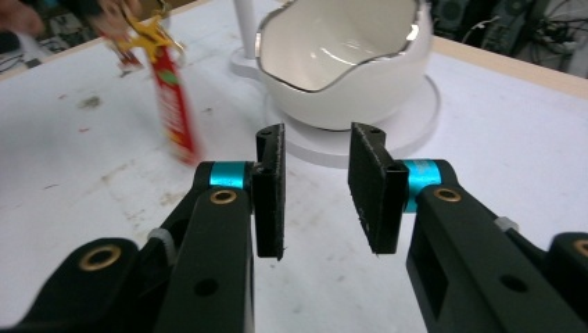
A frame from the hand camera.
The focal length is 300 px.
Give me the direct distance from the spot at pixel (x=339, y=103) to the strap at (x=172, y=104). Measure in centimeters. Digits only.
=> 13.0
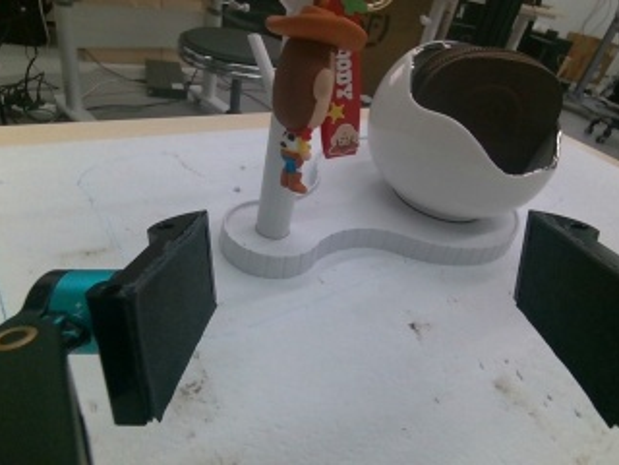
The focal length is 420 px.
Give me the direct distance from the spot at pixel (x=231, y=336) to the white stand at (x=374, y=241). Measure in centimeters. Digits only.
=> 12.0
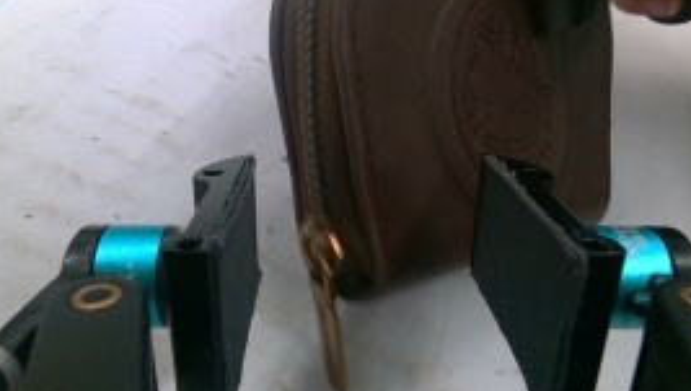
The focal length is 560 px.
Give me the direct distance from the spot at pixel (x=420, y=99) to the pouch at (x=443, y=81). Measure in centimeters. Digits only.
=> 0.8
